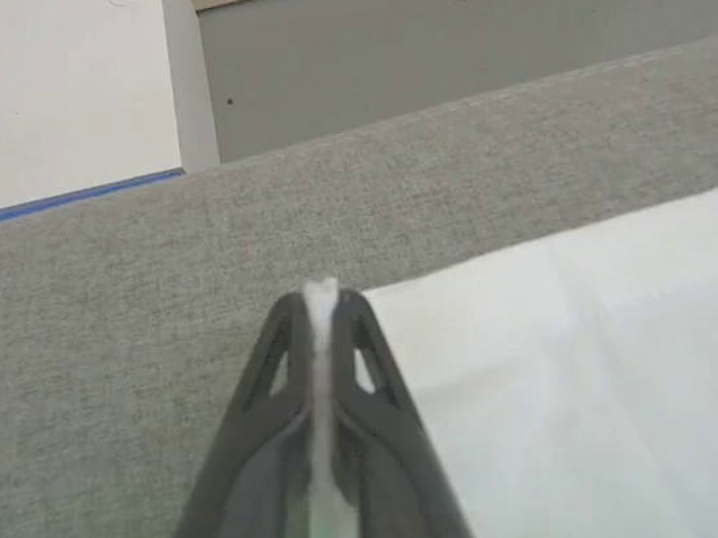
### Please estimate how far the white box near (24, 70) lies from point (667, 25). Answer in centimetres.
It comes to 53.2 centimetres.

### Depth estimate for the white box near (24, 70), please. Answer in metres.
Close to 0.438 metres.

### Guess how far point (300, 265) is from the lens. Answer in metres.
Depth: 0.139 metres.

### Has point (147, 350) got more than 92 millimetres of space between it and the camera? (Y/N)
Y

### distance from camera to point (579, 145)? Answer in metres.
Estimated at 0.154 metres.

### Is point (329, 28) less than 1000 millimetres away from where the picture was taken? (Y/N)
Y

